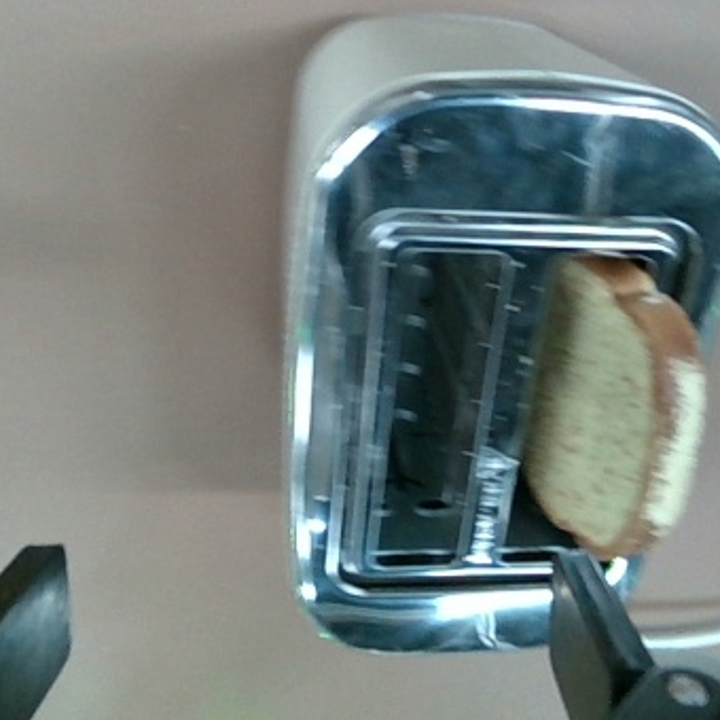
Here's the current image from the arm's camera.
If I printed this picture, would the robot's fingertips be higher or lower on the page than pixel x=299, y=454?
lower
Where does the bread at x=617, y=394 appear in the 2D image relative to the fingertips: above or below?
above
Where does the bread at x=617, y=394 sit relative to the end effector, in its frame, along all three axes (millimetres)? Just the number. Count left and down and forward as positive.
-95, -5, 113
